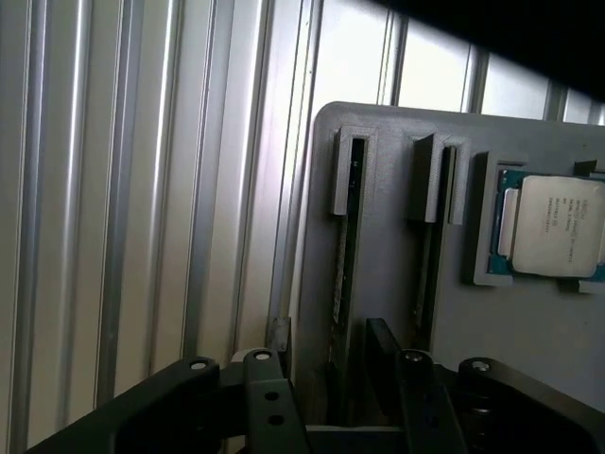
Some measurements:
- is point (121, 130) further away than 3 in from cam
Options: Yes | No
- Yes
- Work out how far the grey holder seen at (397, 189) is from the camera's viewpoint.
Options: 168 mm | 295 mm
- 168 mm
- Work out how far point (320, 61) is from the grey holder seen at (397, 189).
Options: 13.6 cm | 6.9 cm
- 6.9 cm
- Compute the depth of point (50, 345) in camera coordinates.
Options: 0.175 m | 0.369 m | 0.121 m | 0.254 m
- 0.175 m
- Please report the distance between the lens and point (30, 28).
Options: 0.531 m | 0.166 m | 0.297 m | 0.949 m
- 0.166 m
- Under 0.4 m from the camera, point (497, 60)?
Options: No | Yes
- Yes
